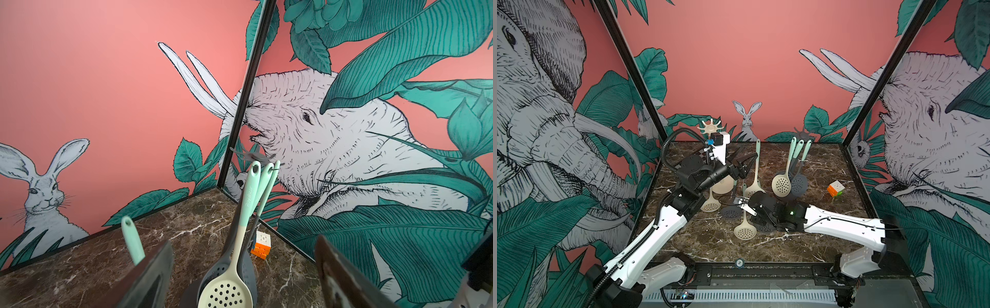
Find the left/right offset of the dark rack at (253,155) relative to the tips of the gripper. Right by 0.8 inches.
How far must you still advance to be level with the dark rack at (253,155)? 8.0 inches.
